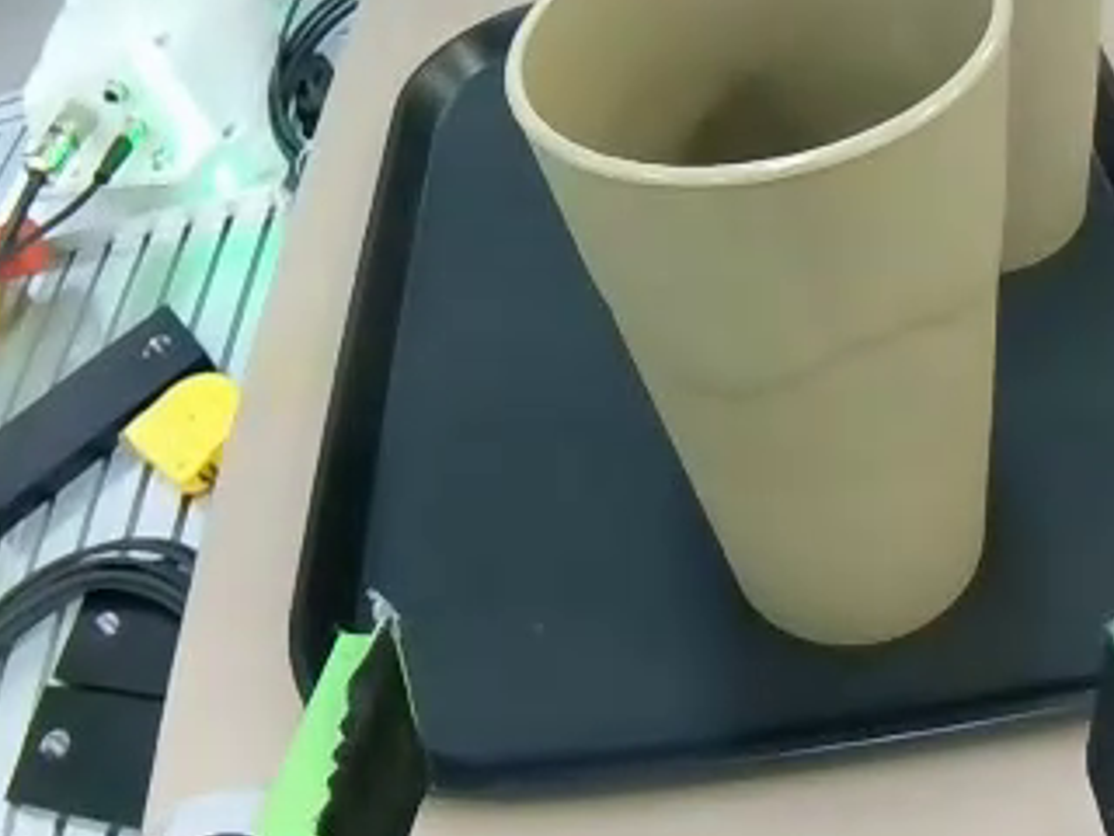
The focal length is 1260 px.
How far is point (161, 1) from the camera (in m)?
0.685
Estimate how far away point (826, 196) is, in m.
0.184
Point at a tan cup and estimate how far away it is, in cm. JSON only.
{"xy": [760, 99], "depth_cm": 26.5}
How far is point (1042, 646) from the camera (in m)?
0.287
